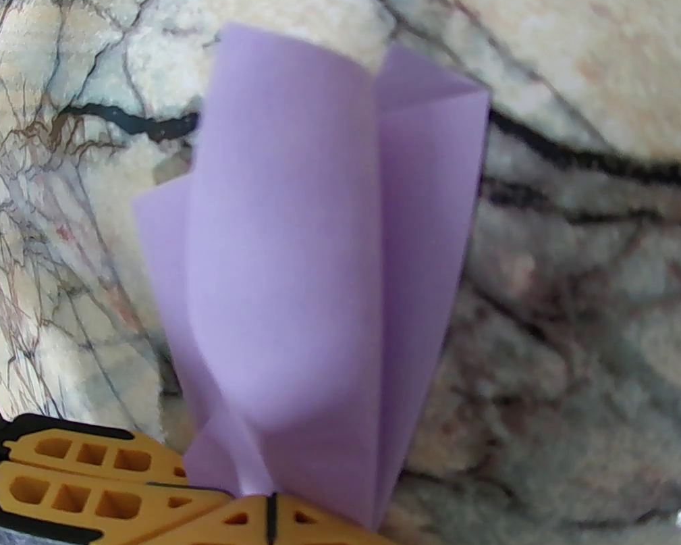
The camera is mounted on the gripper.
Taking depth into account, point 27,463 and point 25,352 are 168 millimetres apart.
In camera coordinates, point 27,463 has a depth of 88 millimetres.
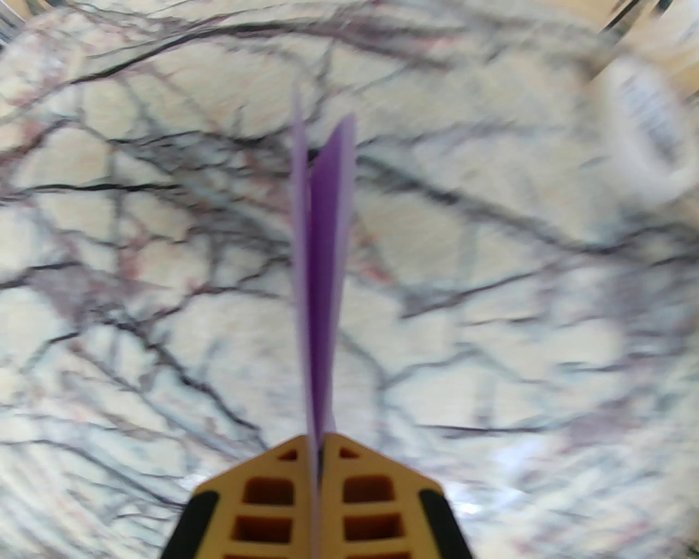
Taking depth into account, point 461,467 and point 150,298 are 216 millimetres apart.
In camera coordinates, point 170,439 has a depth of 196 millimetres.
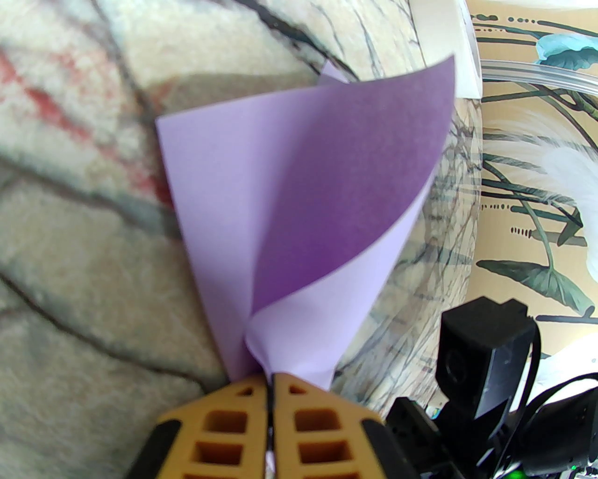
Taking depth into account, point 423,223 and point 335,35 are 144 millimetres apart.
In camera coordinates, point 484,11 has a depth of 291 millimetres.
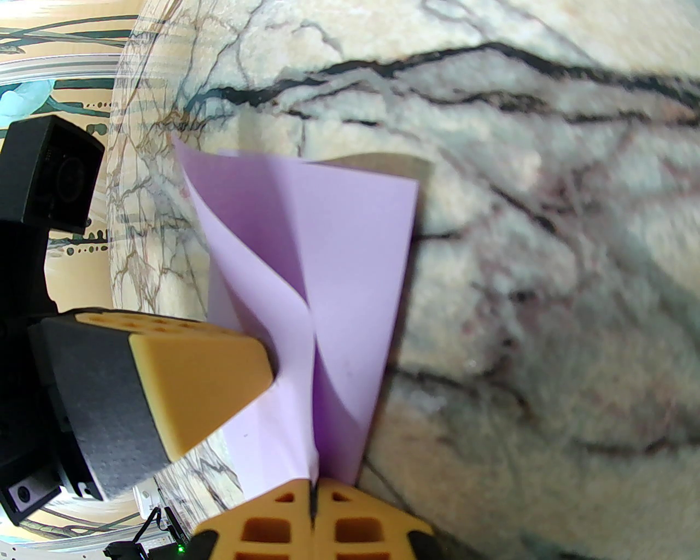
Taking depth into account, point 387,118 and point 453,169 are 18 millimetres apart.
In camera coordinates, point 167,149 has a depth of 185 millimetres.
